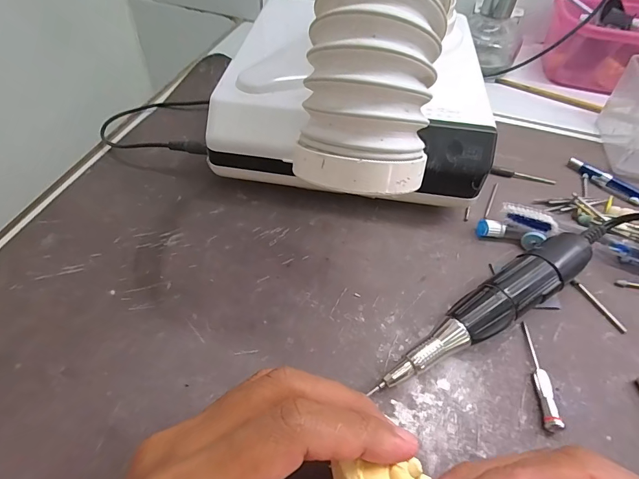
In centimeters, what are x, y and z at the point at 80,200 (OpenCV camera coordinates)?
(-18.0, -2.9, 26.6)

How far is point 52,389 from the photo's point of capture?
18.7 centimetres

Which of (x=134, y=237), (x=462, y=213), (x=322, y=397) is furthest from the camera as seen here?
(x=462, y=213)

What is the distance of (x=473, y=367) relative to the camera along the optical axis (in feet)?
0.696

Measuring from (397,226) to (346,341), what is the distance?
99 millimetres

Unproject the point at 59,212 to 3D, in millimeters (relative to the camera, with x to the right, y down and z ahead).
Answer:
(-192, -20, 260)

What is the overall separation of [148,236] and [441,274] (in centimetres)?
20.3

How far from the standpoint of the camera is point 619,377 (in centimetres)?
21.6

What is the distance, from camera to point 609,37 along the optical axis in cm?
37.1

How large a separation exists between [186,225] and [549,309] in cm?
24.8

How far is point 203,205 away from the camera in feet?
0.904

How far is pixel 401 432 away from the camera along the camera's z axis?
0.417ft

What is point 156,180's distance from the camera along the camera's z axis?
28.8cm

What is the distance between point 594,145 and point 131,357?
41.4 cm

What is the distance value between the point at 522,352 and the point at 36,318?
0.942ft

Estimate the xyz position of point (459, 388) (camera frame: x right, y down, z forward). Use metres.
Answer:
(0.076, 0.081, 0.205)

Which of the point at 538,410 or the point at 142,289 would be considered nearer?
the point at 538,410

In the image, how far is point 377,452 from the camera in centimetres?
11.9

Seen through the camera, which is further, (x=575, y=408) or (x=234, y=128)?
(x=234, y=128)

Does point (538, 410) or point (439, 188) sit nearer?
point (538, 410)

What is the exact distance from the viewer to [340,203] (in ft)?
0.928

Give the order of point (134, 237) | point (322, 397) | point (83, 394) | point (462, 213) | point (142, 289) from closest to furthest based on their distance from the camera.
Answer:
point (322, 397), point (83, 394), point (142, 289), point (134, 237), point (462, 213)

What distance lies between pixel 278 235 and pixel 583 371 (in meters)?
0.199
